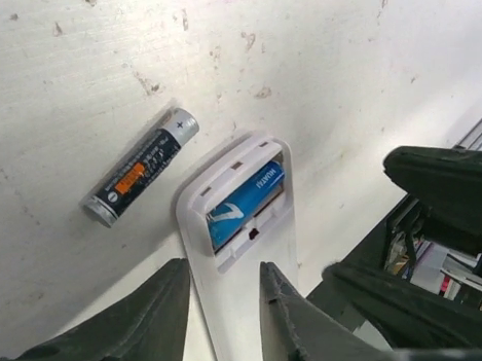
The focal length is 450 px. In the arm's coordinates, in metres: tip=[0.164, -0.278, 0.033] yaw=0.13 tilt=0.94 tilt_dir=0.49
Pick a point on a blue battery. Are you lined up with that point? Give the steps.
Blue battery: pixel (230, 214)
Spot straight below the gripper: (168, 238)
Error right in the picture ≈ 0.018 m
Error up in the picture ≈ 0.007 m
Picture right, in the arm's axes = (cos(yaw), sin(yaw)) = (cos(0.13), sin(0.13)) = (0.992, 0.130)
Picture up, in the arm's axes = (-sin(yaw), cos(yaw)) = (-0.130, 0.992)
Move = error right * picture right + error up * picture up = 0.018 * (0.992, 0.130) + 0.007 * (-0.130, 0.992) = (0.017, 0.009) m
New position = tip + move = (0.164, -0.278) + (0.017, 0.009) = (0.181, -0.269) m
Distance to move = sqrt(0.017^2 + 0.009^2) = 0.019 m
Lined up (within 0.02 m)? 0.019 < 0.02, so yes
